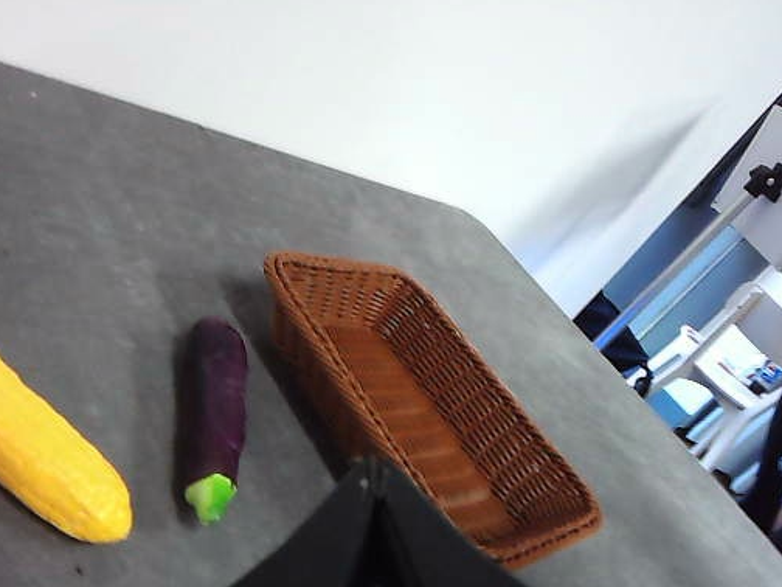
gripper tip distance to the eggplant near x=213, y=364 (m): 0.336
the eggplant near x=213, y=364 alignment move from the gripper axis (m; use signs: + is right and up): [-0.104, -0.100]
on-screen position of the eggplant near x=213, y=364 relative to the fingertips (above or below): above
